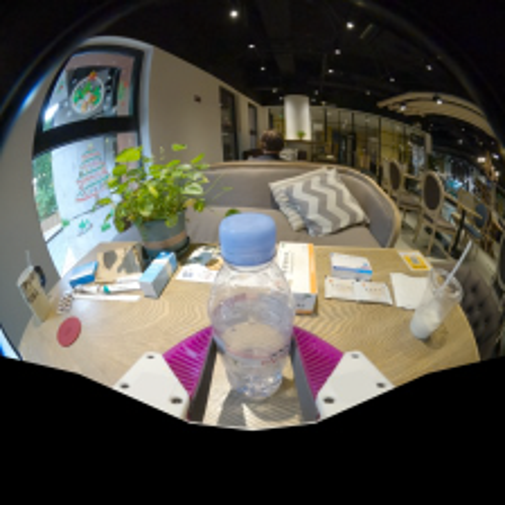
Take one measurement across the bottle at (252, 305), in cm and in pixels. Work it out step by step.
True size ~ 5.3 cm
Opposite edges: (208, 305), (294, 305)
Apparent size = 294 - 208 = 86 px
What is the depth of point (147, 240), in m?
0.428
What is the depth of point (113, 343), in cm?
24.6
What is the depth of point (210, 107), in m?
2.440
